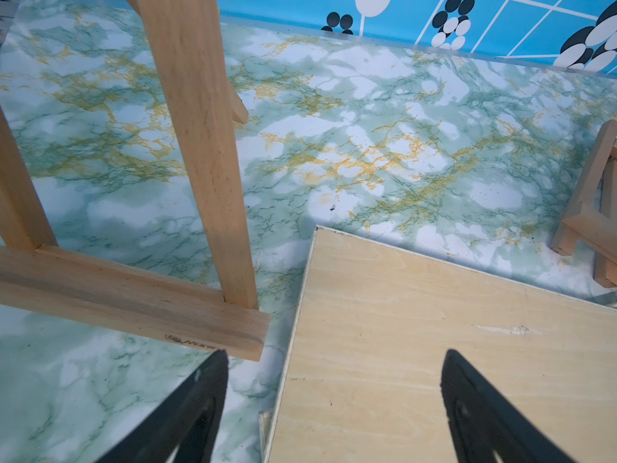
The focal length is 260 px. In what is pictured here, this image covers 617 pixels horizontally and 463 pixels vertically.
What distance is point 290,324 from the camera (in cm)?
24.0

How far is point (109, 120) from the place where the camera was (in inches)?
10.73

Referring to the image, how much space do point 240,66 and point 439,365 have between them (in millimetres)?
383

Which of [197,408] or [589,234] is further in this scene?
[589,234]

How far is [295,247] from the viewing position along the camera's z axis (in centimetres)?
26.3

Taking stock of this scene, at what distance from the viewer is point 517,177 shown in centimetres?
34.2

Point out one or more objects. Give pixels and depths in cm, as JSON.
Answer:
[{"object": "boards", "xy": [487, 309], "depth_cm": 25.6}]

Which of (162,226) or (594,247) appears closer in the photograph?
(162,226)

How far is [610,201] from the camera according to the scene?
0.337 m

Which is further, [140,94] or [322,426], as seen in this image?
[140,94]

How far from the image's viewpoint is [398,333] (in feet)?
0.779

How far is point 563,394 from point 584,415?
0.091 feet

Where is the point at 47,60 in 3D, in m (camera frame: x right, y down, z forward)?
(-0.267, -0.165, 0.282)

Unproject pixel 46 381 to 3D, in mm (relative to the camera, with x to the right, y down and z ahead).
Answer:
(-184, 98, 205)

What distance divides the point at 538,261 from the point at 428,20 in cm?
38.0

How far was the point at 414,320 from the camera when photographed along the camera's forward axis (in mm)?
242

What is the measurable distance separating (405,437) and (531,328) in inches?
6.65

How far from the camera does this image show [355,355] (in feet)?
0.760
